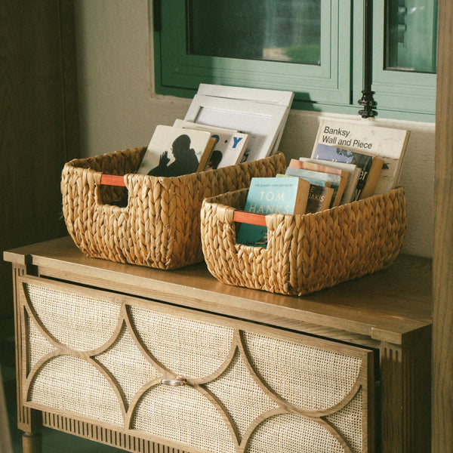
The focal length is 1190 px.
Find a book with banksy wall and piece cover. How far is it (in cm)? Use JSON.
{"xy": [368, 146], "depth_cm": 289.2}
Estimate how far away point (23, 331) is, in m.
3.026
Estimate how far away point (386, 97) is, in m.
2.948
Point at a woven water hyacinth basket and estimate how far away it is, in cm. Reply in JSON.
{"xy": [146, 208], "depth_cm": 279.1}
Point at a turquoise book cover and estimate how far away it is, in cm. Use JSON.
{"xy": [272, 204], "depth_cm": 271.3}
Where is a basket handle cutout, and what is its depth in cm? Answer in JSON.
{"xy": [249, 217], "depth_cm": 262.3}
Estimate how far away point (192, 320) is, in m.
2.710
